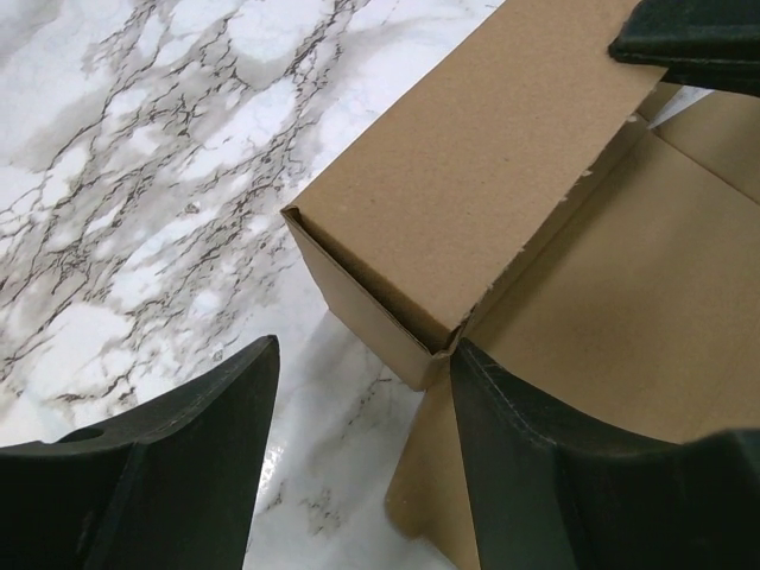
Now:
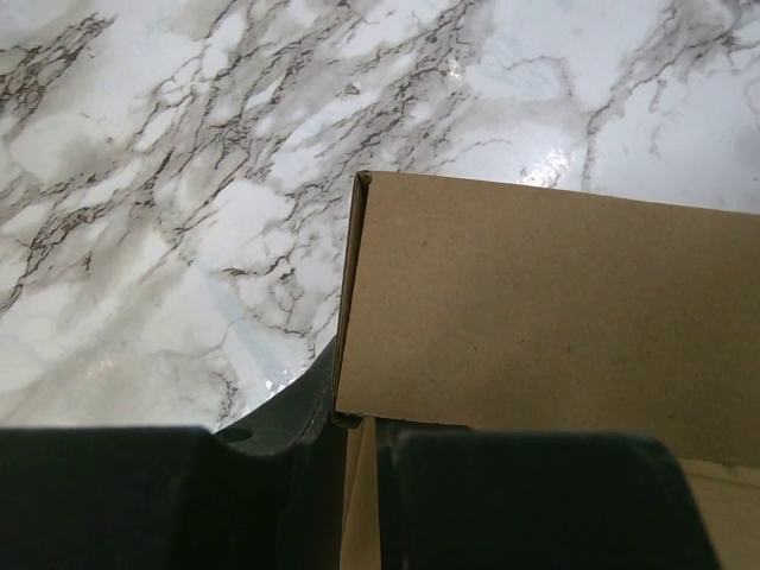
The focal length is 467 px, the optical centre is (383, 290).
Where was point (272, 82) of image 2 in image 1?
[114, 207]
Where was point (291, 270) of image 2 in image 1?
[131, 389]
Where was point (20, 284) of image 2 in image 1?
out of view
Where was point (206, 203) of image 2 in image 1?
[40, 329]
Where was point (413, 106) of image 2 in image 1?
[250, 219]
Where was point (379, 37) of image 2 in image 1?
[217, 160]
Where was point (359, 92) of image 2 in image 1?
[198, 210]
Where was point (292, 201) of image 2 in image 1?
[132, 319]
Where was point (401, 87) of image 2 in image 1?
[239, 203]
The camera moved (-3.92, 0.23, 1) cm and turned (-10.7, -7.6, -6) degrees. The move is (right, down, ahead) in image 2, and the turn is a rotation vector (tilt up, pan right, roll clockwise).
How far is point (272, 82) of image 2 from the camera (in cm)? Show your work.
Same point in image 1: (114, 207)
Lens distortion: small
Corrected for the turn = (114, 207) rotated by (10.7, 7.6, 6) degrees = (193, 97)
Parallax in x = 193 - 272 = -79 px
Pixels from centre = 193 - 383 = -190 px
Depth = (focal length × move right - pixels from centre × move ahead) / parallax = (467 × (-3.92) - (-190) × 1) / (-79) = (-1830.64 - (-190)) / (-79) = -1640.64 / (-79) = 20.8 cm
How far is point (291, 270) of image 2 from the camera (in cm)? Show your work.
Same point in image 1: (131, 389)
Lens distortion: small
Corrected for the turn = (131, 389) rotated by (10.7, 7.6, 6) degrees = (206, 276)
Parallax in x = 206 - 291 = -85 px
Pixels from centre = 206 - 383 = -177 px
Depth = (focal length × move right - pixels from centre × move ahead) / parallax = (467 × (-3.92) - (-177) × 1) / (-85) = (-1830.64 - (-177)) / (-85) = -1653.64 / (-85) = 19.5 cm
